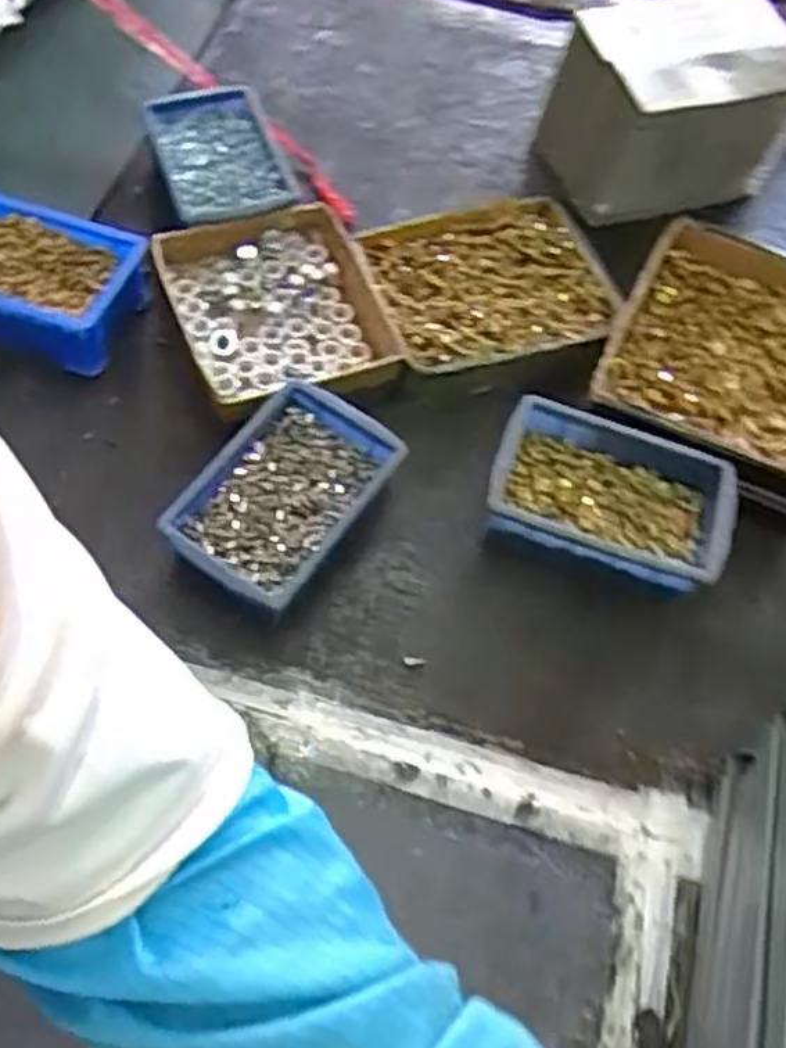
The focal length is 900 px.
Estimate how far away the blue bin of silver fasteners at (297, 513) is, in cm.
57.2
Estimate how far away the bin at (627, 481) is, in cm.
57.7
